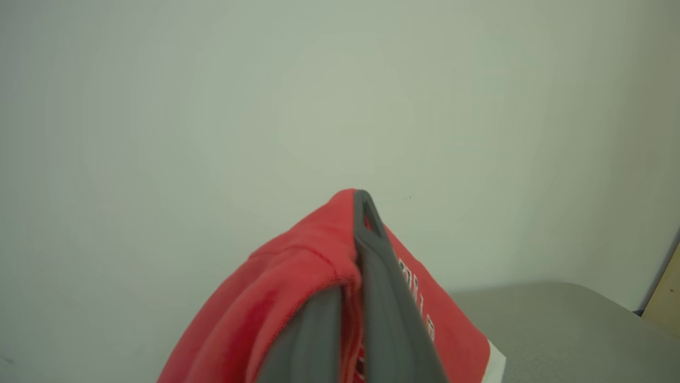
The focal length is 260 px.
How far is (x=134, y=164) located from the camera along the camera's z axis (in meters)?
0.442

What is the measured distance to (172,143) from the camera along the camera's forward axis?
44.2 centimetres

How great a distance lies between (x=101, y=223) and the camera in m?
0.467

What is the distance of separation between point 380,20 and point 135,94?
0.411 metres

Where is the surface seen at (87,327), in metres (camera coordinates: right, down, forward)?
(-0.545, 0.303, 0.536)

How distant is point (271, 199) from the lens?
1.686 ft

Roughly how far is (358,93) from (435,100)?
15.3 cm

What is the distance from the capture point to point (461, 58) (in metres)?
0.481

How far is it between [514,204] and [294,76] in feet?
1.929

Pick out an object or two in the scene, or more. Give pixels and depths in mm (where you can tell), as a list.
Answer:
- seat (557,319): 498 mm
- hanging garment (287,288)

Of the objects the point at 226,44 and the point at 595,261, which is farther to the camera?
the point at 595,261

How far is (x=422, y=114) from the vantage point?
1.664 feet

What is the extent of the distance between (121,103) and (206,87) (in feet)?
0.445

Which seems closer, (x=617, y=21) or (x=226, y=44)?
(x=226, y=44)

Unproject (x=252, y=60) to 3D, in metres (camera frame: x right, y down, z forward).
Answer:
(-0.141, -0.204, 0.417)

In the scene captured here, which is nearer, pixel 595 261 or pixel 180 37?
pixel 180 37

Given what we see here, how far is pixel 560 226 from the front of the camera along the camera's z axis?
0.699m

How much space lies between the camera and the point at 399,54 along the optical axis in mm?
458
